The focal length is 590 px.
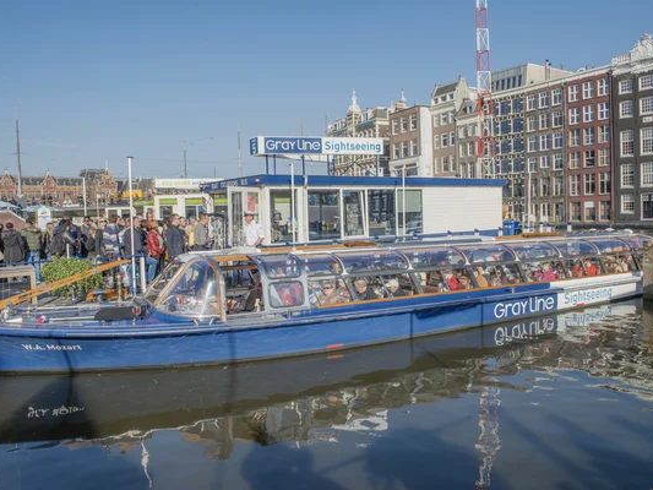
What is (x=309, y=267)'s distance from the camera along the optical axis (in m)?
12.4

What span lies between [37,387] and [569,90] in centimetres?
6692

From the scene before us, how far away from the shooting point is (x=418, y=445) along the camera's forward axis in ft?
26.2

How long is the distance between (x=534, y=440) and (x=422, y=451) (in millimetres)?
1610

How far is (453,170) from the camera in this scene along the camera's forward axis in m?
73.4

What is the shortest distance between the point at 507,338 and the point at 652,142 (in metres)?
54.3

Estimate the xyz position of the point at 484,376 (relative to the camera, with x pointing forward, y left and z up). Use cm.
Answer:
(1100, -294, -245)

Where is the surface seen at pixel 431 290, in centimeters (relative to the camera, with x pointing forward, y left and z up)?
(1388, -248, -108)

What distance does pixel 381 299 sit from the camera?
506 inches

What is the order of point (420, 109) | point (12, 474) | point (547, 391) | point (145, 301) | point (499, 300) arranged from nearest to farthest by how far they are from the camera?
1. point (12, 474)
2. point (547, 391)
3. point (145, 301)
4. point (499, 300)
5. point (420, 109)

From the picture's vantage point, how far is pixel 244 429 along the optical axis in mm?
8698

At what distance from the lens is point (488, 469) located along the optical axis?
7.26 m

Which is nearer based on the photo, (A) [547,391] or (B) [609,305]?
(A) [547,391]

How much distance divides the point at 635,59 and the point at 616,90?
131 inches

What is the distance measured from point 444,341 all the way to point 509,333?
1825 millimetres

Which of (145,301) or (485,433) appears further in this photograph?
(145,301)

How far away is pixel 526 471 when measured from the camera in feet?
23.7

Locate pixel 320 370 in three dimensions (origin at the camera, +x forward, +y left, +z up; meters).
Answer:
(11.41, 0.12, -2.44)

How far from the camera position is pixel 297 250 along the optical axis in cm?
1283

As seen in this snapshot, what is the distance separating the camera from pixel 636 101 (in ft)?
194

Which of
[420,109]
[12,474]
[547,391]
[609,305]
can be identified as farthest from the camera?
[420,109]

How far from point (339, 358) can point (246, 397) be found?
2.73 m

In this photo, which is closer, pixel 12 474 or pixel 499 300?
pixel 12 474
